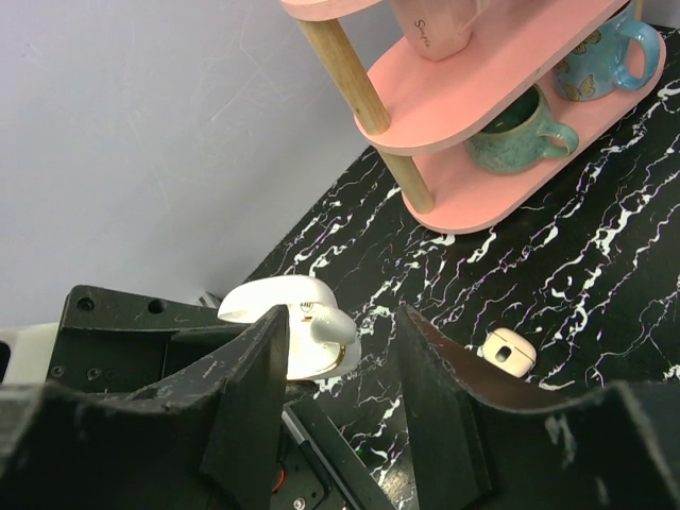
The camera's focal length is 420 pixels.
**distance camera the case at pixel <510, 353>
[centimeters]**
Around 46.3 centimeters.

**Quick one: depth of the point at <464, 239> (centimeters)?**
Around 56.5 centimeters.

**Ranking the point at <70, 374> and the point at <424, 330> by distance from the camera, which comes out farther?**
The point at <70, 374>.

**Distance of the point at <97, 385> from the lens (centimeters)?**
Around 20.2 centimeters.

